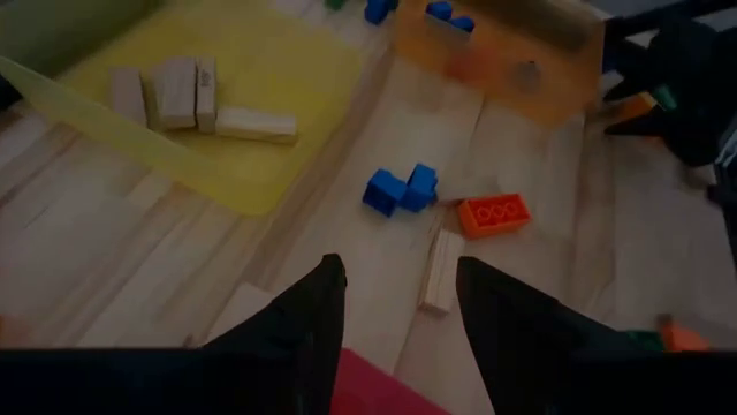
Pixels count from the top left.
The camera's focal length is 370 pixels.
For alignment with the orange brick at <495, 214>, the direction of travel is right.
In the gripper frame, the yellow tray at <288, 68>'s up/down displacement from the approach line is 6.2 cm up.
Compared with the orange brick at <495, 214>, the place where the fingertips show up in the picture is lower.
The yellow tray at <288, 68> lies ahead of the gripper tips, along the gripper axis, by 33.5 cm.
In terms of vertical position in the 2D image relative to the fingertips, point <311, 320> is further down.
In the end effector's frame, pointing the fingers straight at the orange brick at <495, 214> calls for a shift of 10.6 cm to the right and 6.8 cm down.
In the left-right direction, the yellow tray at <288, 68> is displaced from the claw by 10.1 cm to the left.
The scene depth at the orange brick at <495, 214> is 35.1 cm.
